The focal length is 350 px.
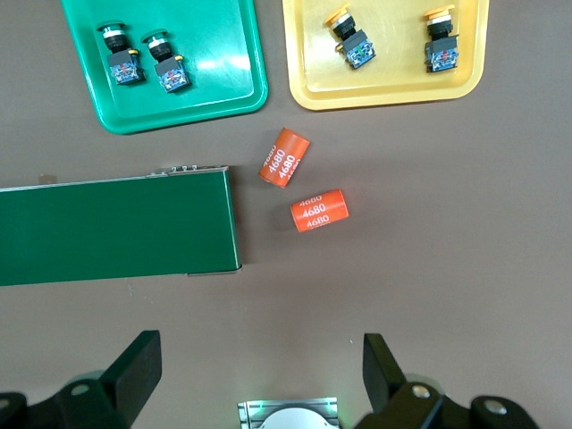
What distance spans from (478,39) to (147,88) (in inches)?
18.48

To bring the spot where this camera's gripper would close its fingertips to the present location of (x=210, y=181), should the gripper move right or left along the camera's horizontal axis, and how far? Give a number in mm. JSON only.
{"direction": "left", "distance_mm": 98}

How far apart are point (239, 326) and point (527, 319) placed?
1.707 feet

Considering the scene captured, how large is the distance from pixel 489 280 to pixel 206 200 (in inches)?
19.43

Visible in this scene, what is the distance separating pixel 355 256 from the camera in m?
0.587

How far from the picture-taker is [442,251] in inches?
22.82

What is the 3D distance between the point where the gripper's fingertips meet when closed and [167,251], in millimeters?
387

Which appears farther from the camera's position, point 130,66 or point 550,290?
point 550,290

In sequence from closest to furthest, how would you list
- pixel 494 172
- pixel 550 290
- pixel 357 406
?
pixel 494 172 < pixel 550 290 < pixel 357 406

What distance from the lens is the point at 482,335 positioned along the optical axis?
0.628 m

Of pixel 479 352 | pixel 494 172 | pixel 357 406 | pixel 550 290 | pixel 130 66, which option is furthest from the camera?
pixel 357 406

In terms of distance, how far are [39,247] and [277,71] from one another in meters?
0.438

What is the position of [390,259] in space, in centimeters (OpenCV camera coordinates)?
(17.3, 7.4, 58.7)

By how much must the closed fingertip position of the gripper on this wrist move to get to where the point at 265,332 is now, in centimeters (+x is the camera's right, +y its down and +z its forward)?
(-3.0, 15.5, 47.1)

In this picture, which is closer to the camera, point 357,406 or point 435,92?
point 435,92

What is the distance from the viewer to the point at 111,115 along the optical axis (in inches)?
20.18

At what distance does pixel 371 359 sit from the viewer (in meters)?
0.133

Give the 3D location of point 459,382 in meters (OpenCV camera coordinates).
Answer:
(0.331, 0.320, 0.661)

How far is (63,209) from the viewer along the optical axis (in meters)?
0.494

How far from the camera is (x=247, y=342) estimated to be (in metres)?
0.642

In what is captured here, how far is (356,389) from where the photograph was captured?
0.671 meters

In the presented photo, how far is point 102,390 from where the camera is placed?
4.29 inches

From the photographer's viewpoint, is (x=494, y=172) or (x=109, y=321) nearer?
(x=494, y=172)

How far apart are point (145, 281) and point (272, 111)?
14.42 inches

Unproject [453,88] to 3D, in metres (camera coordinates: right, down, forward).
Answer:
(0.231, -0.179, 0.481)

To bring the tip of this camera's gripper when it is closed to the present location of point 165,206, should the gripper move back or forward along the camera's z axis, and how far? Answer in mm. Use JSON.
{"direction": "forward", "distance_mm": 328}

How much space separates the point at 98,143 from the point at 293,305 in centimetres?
41.7
